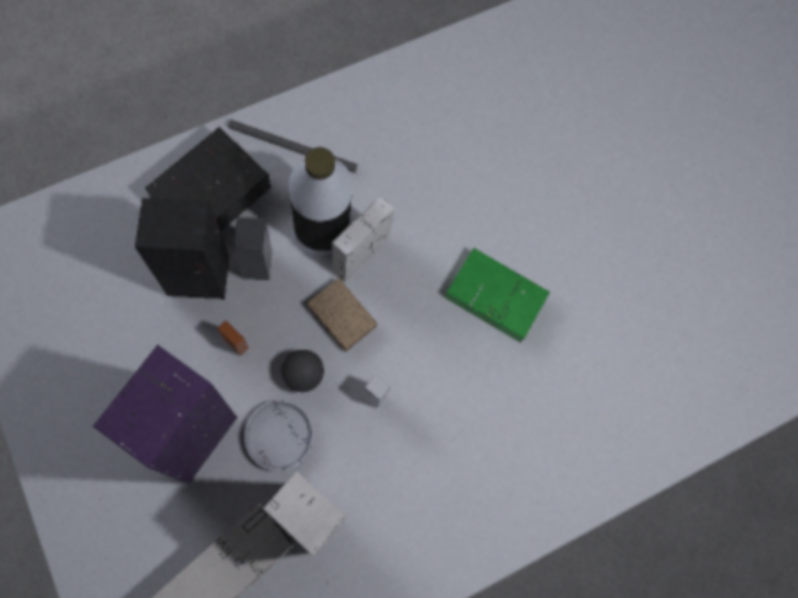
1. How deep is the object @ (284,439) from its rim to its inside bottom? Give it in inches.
Approx. 0.4 in.
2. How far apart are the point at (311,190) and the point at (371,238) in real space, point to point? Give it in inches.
Approx. 4.3 in.
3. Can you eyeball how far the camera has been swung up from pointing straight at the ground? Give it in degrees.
Approx. 16°.
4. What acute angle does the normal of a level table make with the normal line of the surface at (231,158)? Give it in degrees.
Approx. 0°.
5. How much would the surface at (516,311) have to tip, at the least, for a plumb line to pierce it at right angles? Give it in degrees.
Approx. 0°.
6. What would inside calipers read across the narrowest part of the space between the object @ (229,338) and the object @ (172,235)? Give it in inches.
Approx. 1.5 in.
